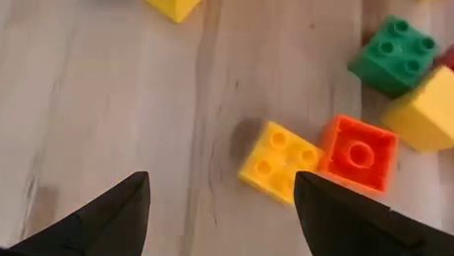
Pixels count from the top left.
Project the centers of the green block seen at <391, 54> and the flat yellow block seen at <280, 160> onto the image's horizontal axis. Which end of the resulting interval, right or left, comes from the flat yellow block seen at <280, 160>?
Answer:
Left
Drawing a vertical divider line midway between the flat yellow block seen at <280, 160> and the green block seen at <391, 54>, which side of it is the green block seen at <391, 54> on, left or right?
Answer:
Right
